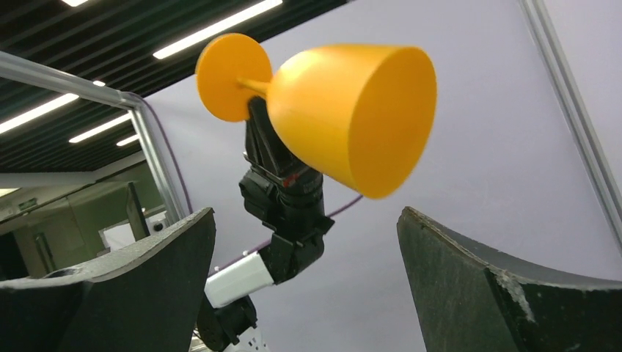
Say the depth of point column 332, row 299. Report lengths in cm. 83.4 centimeters
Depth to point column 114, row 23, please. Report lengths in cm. 201.5 centimeters
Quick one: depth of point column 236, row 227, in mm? 848 millimeters
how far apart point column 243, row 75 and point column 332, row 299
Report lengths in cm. 70.4 centimeters
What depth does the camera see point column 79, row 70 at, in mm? 2323 millimeters
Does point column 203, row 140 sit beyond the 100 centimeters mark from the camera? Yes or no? no
